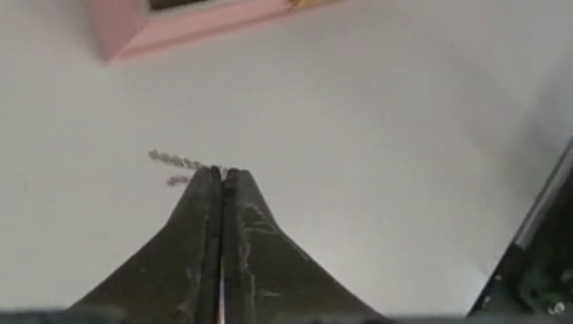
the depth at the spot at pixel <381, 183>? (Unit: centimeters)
50.0
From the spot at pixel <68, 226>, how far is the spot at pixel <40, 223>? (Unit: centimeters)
1.6
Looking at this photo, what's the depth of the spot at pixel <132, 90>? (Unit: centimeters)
42.4
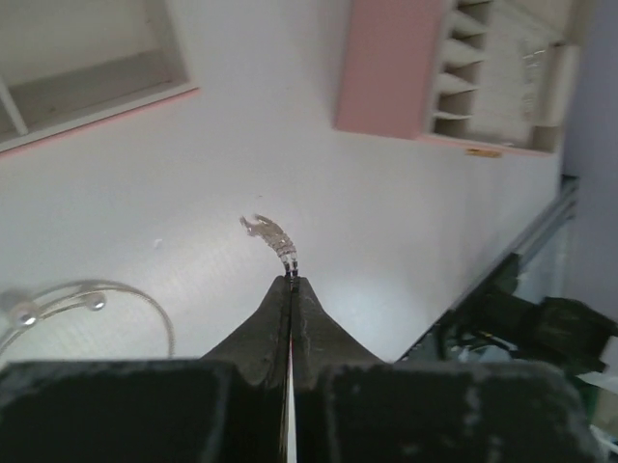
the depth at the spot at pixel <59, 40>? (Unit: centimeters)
19.5
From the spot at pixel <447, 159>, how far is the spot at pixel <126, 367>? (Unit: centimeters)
45.7
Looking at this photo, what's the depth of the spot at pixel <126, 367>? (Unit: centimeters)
3.3
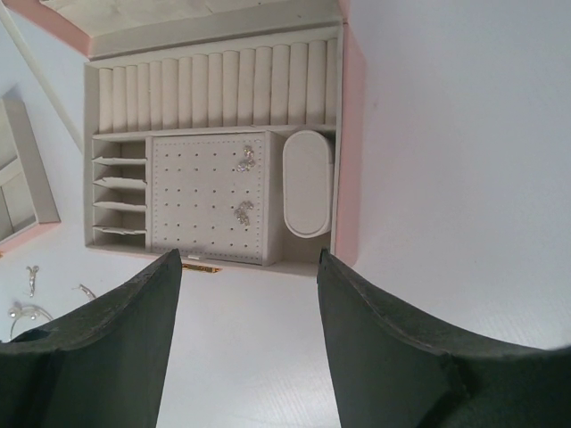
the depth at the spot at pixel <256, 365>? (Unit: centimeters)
37.4
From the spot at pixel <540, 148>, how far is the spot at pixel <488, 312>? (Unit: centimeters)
12.6
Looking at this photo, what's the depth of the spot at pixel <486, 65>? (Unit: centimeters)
29.7
